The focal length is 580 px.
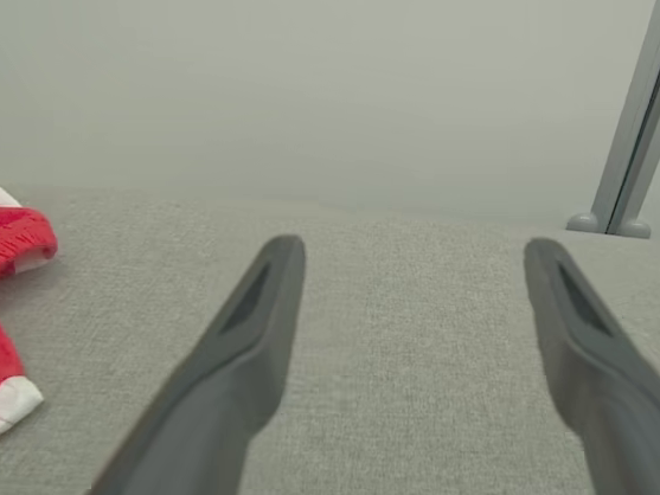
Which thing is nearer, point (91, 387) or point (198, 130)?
point (91, 387)

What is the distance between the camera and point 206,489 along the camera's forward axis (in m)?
0.07

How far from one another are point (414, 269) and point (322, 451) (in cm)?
14.7

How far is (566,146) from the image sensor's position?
65.8 centimetres

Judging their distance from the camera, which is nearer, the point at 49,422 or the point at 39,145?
the point at 49,422

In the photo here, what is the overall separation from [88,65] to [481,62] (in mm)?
449

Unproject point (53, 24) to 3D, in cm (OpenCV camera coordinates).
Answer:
(-30.4, -25.0, 68.4)

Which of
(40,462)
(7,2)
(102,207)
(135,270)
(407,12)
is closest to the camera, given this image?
(40,462)

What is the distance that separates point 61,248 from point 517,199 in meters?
0.52

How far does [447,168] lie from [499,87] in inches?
4.67

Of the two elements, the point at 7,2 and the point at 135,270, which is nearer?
the point at 135,270

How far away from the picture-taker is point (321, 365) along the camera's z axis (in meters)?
0.28

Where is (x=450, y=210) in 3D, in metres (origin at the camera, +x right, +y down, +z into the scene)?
(0.154, -0.047, 0.725)

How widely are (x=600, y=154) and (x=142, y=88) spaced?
0.55m

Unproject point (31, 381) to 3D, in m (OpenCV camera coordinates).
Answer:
(-0.125, 0.057, 0.271)

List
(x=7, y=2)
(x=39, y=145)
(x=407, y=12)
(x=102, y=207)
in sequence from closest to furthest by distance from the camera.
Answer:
(x=102, y=207) → (x=407, y=12) → (x=7, y=2) → (x=39, y=145)

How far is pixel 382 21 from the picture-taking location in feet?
2.04

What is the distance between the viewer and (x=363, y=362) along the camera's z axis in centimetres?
28.5

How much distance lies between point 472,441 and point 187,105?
575 mm

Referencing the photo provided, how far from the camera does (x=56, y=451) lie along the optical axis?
0.25 metres

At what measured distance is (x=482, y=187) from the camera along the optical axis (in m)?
0.70

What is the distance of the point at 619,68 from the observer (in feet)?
1.97

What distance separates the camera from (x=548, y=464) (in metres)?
0.23
